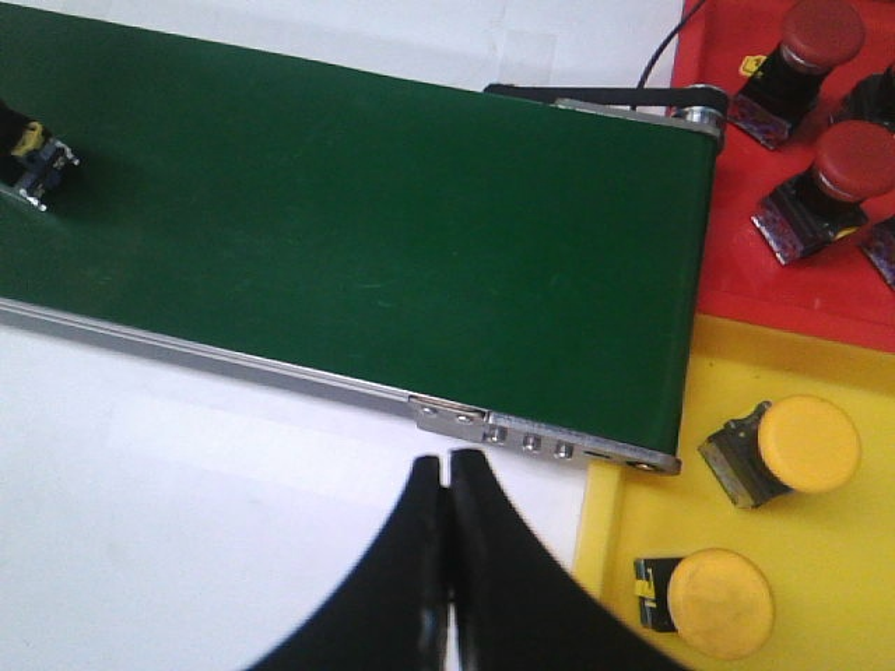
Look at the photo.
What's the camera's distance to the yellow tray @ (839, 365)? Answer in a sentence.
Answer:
The yellow tray @ (839, 365) sits about 33.8 cm away.
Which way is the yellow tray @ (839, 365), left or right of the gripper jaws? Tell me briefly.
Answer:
Right, that's it.
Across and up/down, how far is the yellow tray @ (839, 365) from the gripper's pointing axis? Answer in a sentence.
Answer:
To center the yellow tray @ (839, 365) on the tool axis, the gripper moves 18.8 cm to the right and 6.9 cm down.
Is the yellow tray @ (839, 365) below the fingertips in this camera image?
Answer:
No.
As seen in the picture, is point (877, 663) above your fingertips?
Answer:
No.
